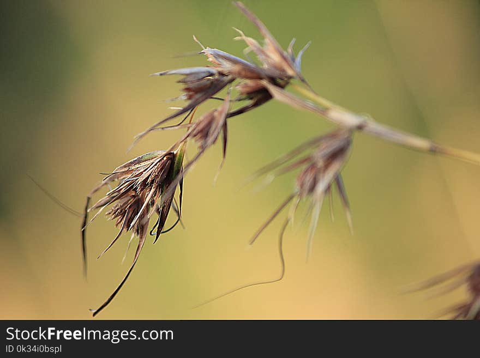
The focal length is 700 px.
Input: What distance is the dry seed pod at pixel (137, 200) from the camera at (centimetres)? Reply in plain English.
Output: Maybe 17.6 centimeters.
Input: How far away does the feathery grass plume at pixel (307, 184) sit from the point where this was shot (centimetres)? Reply in plain English.
Output: Depth: 13.6 centimeters.
Input: Estimate the camera's range to the spot at pixel (322, 148). Measure in centimetres. Reply in plain English.
Output: I'd say 13.3 centimeters.
Input: Okay, the spot at pixel (327, 175) versus the spot at pixel (118, 206): which one's closer to the camera? Reply in plain English.
Output: The spot at pixel (327, 175) is nearer.
Input: depth of the spot at pixel (127, 179)
Measure in centimetres. Reply in plain English.
Output: 17.6 centimeters or so.
Input: What's the length of the vector from the feathery grass plume at pixel (307, 184) to the dry seed pod at pixel (137, 200) (centimetres)? Reply in plain English.
Output: My estimate is 5.6 centimeters.
Input: Distance of the spot at pixel (322, 148) relative to the spot at pixel (118, 206) (centimetres)? Reply in plain English.
Output: Around 6.4 centimeters, point to point.
